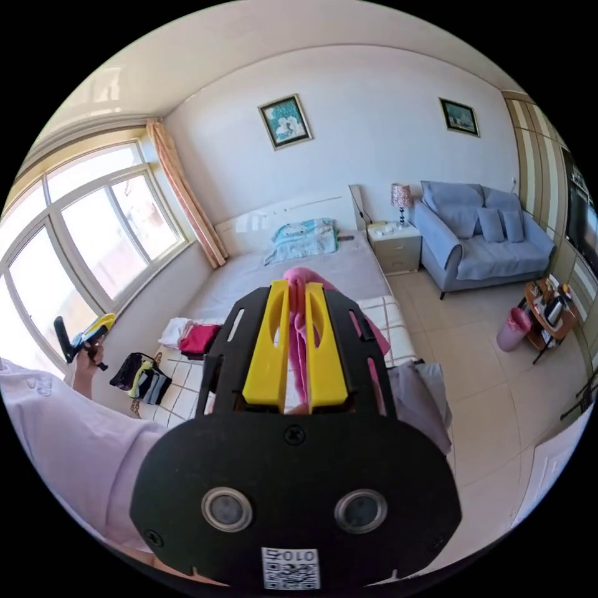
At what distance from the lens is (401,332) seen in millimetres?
804

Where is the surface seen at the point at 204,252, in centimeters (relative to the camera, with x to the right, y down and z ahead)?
(-139.9, -76.2, 225.9)

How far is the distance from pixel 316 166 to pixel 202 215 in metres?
1.671

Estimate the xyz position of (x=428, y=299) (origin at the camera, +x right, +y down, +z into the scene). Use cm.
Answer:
(143.3, -6.7, 166.8)

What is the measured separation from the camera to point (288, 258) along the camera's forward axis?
1856 millimetres

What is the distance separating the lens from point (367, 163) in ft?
5.188

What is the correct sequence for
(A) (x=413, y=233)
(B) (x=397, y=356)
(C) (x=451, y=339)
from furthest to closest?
(A) (x=413, y=233)
(C) (x=451, y=339)
(B) (x=397, y=356)

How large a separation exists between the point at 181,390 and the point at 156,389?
26.3 cm

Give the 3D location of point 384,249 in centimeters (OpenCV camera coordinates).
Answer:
(97.6, -65.0, 186.0)

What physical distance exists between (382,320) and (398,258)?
1423 mm

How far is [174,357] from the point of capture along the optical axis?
1.184 metres

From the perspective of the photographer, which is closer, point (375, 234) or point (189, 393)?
point (189, 393)

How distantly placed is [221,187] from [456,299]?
325.1cm

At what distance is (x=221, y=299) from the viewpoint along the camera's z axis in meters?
1.676

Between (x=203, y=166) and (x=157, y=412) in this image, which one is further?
(x=203, y=166)

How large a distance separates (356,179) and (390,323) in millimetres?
1842

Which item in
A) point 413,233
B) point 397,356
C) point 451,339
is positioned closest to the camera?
point 397,356

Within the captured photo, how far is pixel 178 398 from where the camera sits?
872 millimetres

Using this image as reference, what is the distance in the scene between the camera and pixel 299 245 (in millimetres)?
1822

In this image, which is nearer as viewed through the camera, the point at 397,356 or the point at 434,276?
the point at 397,356

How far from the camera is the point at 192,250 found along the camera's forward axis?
6.728 ft

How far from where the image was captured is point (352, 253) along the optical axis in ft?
5.199

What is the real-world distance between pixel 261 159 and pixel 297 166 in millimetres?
463
